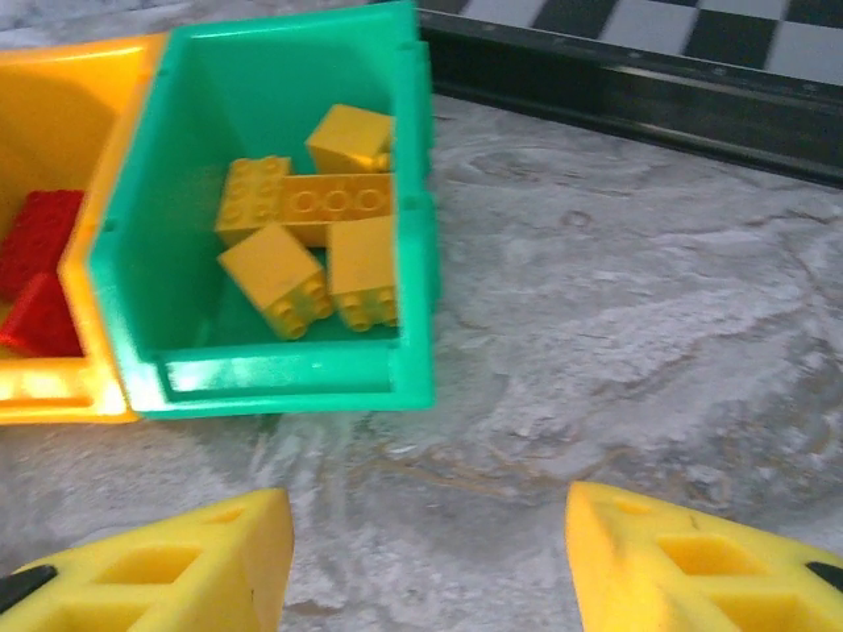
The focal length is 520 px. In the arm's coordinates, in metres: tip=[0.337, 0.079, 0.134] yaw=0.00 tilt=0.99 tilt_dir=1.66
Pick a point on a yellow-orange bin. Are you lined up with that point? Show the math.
Yellow-orange bin: at (71, 99)
Spot straight below the gripper: (470, 568)
Error right in the image ≈ -0.193 m
Error up in the image ≈ 0.222 m
Image right, in the arm's axes = (cos(yaw), sin(yaw)) = (cos(0.00), sin(0.00)) = (1.000, 0.000)
Image up, in the arm's axes = (-sin(yaw), cos(yaw)) = (0.000, 1.000)
Move = error right * image right + error up * image up = -0.193 * (1.000, 0.000) + 0.222 * (0.000, 1.000) = (-0.193, 0.222) m
New position = tip + move = (0.337, 0.079) + (-0.193, 0.222) = (0.144, 0.301) m
Distance to move = sqrt((-0.193)^2 + 0.222^2) = 0.294 m
Lined up (within 0.02 m)? 0.294 >= 0.02, so no
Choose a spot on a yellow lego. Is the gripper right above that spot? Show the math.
Yellow lego: at (273, 269)
Spot straight below the gripper: (470, 568)
Error right in the image ≈ -0.077 m
Error up in the image ≈ 0.117 m
Image right, in the arm's axes = (cos(yaw), sin(yaw)) = (cos(0.00), sin(0.00)) = (1.000, 0.000)
Image up, in the arm's axes = (-sin(yaw), cos(yaw)) = (0.000, 1.000)
Move = error right * image right + error up * image up = -0.077 * (1.000, 0.000) + 0.117 * (0.000, 1.000) = (-0.077, 0.117) m
New position = tip + move = (0.337, 0.079) + (-0.077, 0.117) = (0.260, 0.196) m
Distance to move = sqrt((-0.077)^2 + 0.117^2) = 0.140 m
Lined up (within 0.02 m)? 0.140 >= 0.02, so no
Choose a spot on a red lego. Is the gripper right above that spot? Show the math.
Red lego: at (33, 244)
Spot straight below the gripper: (470, 568)
Error right in the image ≈ -0.216 m
Error up in the image ≈ 0.153 m
Image right, in the arm's axes = (cos(yaw), sin(yaw)) = (cos(0.00), sin(0.00)) = (1.000, 0.000)
Image up, in the arm's axes = (-sin(yaw), cos(yaw)) = (0.000, 1.000)
Move = error right * image right + error up * image up = -0.216 * (1.000, 0.000) + 0.153 * (0.000, 1.000) = (-0.216, 0.153) m
New position = tip + move = (0.337, 0.079) + (-0.216, 0.153) = (0.121, 0.232) m
Distance to move = sqrt((-0.216)^2 + 0.153^2) = 0.265 m
Lined up (within 0.02 m)? 0.265 >= 0.02, so no
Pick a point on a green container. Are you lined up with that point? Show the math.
Green container: at (244, 88)
Spot straight below the gripper: (470, 568)
Error right in the image ≈ -0.100 m
Error up in the image ≈ 0.220 m
Image right, in the arm's axes = (cos(yaw), sin(yaw)) = (cos(0.00), sin(0.00)) = (1.000, 0.000)
Image up, in the arm's axes = (-sin(yaw), cos(yaw)) = (0.000, 1.000)
Move = error right * image right + error up * image up = -0.100 * (1.000, 0.000) + 0.220 * (0.000, 1.000) = (-0.100, 0.220) m
New position = tip + move = (0.337, 0.079) + (-0.100, 0.220) = (0.237, 0.299) m
Distance to move = sqrt((-0.100)^2 + 0.220^2) = 0.242 m
Lined up (within 0.02 m)? 0.242 >= 0.02, so no
